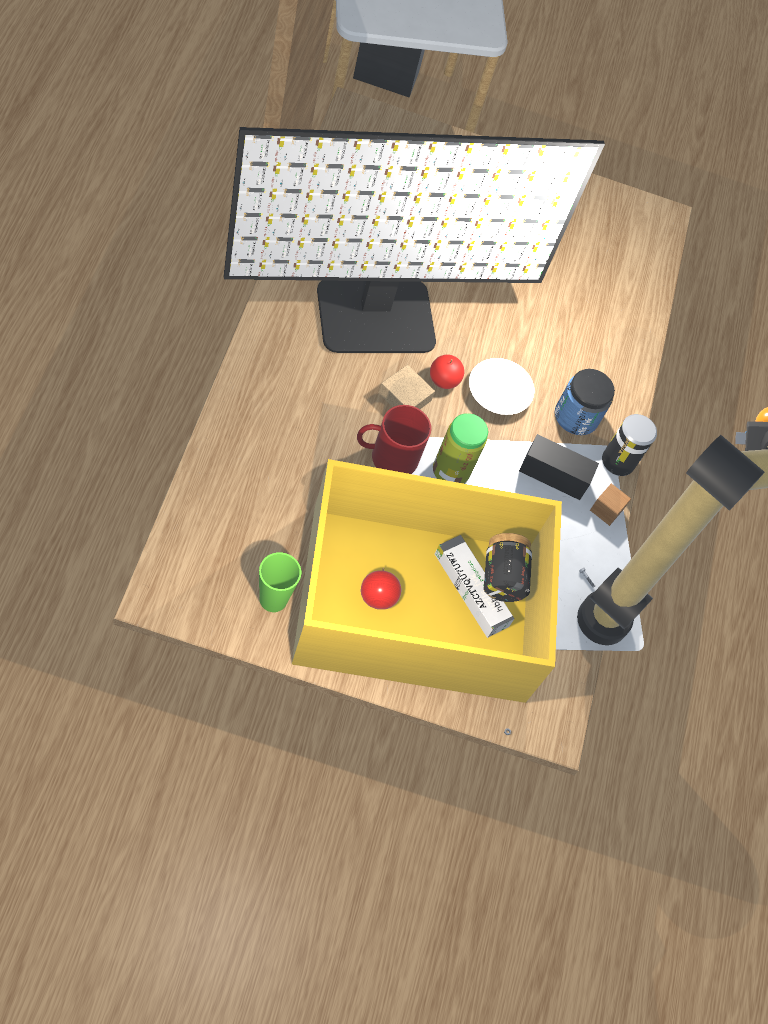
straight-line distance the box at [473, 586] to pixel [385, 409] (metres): 0.40
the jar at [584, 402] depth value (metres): 2.34
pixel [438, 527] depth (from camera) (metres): 2.26
